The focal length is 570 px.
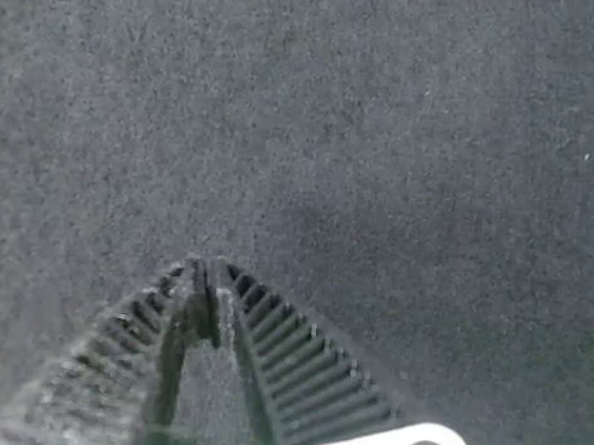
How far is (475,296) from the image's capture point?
0.533 feet

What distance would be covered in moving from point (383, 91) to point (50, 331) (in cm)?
11.4

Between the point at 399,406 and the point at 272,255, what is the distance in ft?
0.250

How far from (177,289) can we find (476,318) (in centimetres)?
8.7

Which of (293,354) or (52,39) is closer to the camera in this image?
(293,354)

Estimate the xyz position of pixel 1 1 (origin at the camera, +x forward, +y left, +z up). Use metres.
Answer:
(0.157, 0.084, 0.063)

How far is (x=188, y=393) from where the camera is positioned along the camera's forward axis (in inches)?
6.15

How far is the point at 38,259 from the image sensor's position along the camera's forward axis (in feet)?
0.508

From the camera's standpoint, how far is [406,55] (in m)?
0.164

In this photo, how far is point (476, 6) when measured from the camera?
16.7 cm

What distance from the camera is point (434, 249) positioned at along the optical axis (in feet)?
0.532

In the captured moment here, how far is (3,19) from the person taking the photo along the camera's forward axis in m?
0.157

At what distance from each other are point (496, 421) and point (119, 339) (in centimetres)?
10.9

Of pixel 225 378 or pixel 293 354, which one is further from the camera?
pixel 225 378

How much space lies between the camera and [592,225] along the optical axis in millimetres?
166

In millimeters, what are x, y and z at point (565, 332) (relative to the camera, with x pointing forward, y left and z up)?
(164, -72, -30)

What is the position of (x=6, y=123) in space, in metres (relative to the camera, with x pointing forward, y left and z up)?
(0.156, 0.081, 0.028)

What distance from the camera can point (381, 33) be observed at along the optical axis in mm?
164

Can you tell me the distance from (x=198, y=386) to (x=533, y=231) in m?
0.101

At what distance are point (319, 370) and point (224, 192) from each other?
7.5 centimetres
